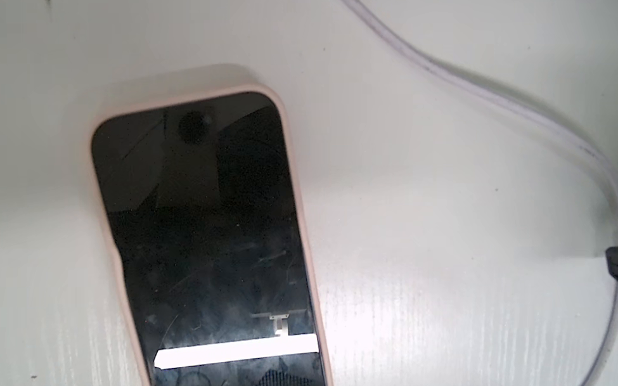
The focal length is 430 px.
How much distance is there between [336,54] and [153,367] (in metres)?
0.14

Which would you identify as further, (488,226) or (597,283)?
(597,283)

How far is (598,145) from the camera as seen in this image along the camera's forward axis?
211 mm

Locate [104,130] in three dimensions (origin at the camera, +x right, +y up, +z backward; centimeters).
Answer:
(-7.2, 2.0, -14.7)

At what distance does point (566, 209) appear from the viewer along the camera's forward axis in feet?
0.69

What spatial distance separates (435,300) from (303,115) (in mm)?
101

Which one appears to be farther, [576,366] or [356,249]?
[576,366]

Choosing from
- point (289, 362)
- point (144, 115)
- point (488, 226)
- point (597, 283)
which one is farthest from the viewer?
point (597, 283)

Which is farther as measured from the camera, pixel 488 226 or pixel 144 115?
pixel 488 226

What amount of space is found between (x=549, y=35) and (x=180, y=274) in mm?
185

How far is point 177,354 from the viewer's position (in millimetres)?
164

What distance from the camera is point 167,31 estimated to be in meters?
0.16

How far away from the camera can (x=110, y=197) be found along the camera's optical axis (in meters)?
0.15

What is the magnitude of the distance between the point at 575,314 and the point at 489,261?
0.06 m

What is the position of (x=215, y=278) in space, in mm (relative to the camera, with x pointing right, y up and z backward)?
(-37, -32, -164)

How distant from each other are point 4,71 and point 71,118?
0.03m

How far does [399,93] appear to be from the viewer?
18.1 cm

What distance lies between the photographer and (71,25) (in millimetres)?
147

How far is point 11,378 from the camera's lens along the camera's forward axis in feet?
0.51

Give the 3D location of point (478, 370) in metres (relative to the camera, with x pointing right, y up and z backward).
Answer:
(0.082, -0.082, -0.211)

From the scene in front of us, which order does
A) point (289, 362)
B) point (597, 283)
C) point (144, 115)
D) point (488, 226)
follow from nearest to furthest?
point (144, 115) → point (289, 362) → point (488, 226) → point (597, 283)

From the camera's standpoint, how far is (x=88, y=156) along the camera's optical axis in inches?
5.77

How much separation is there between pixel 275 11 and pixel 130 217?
3.57 inches
